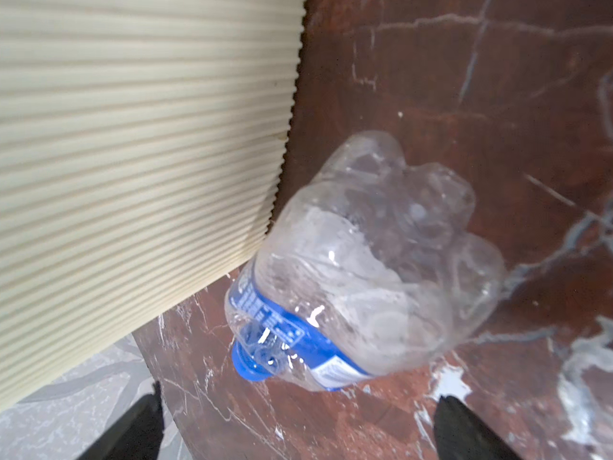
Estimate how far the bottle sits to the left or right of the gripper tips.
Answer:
right by 2.0 cm
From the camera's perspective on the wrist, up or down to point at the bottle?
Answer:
up
